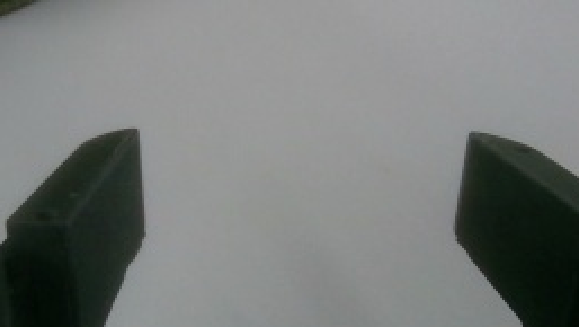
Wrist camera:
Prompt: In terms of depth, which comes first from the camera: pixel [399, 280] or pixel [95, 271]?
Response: Pixel [95, 271].

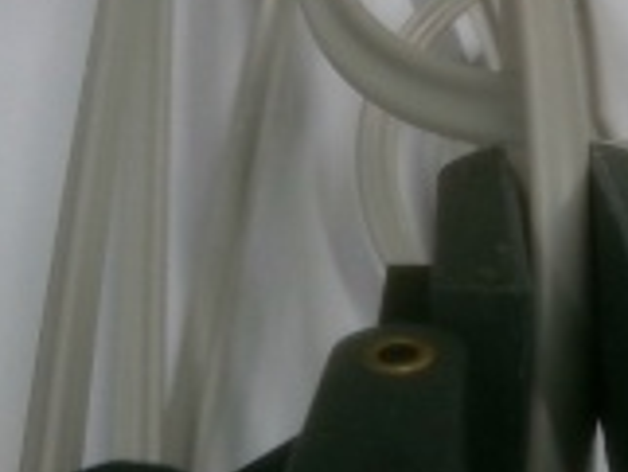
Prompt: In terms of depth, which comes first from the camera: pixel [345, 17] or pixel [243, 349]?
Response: Pixel [345, 17].

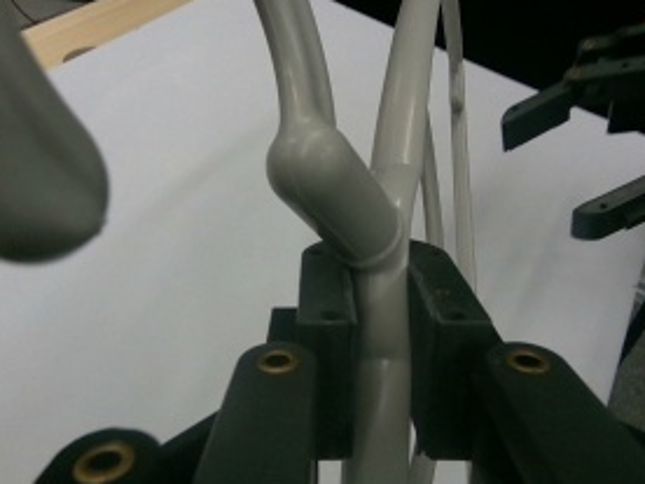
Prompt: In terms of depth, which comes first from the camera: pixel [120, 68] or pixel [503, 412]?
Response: Pixel [503, 412].

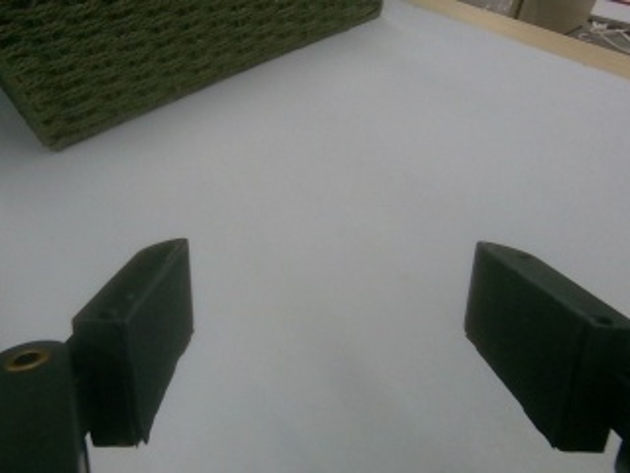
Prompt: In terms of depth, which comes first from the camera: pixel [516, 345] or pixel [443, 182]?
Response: Pixel [516, 345].

